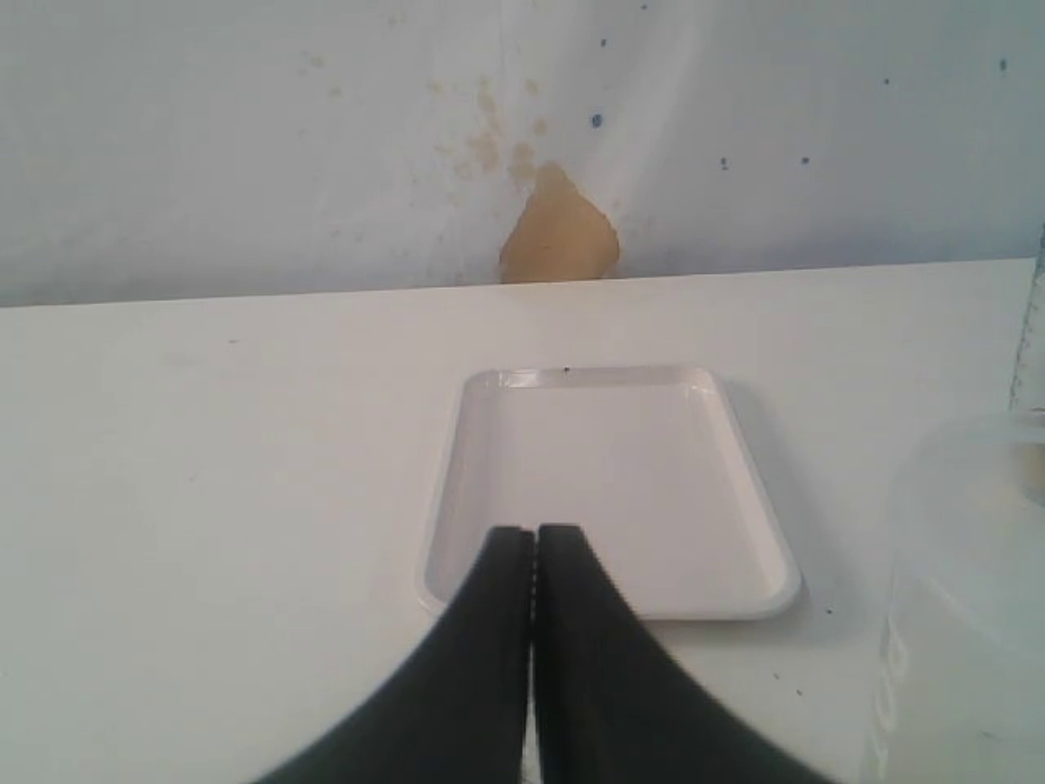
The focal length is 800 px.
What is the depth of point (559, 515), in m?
0.431
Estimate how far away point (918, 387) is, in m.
0.524
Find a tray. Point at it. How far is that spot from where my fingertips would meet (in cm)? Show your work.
Where the fingertips would meet: at (530, 570), depth ≈ 12.0 cm
Tray: at (626, 453), depth ≈ 47.9 cm
Forward = object depth − fingertip depth = 47.9 − 12.0 = 35.9 cm
Right of the fingertips ≈ 6.2 cm
Down from the fingertips ≈ 2.6 cm
Distance = √(forward² + right² + down²) = √(35.9² + 6.2² + 2.6²) = 36.5 cm
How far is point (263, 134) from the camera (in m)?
0.682
